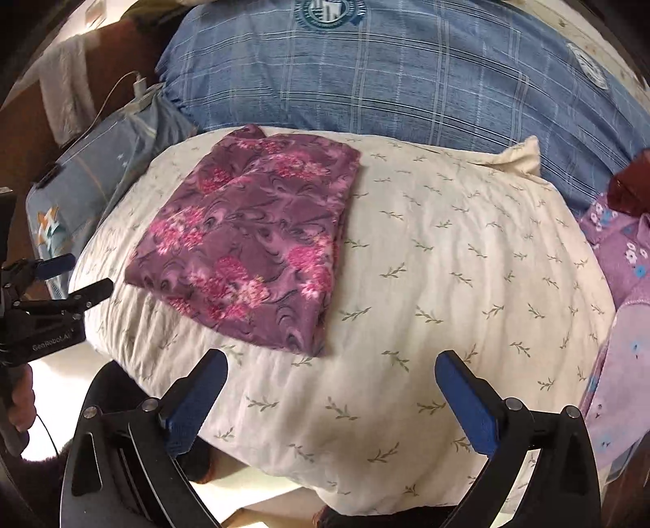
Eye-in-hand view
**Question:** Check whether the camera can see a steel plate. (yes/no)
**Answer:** No

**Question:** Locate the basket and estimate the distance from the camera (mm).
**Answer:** Not in frame

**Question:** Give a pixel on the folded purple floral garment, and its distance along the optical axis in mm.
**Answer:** (252, 243), 208 mm

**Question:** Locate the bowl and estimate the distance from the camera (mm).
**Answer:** Bowl not visible

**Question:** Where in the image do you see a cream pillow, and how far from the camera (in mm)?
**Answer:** (447, 284), 218 mm

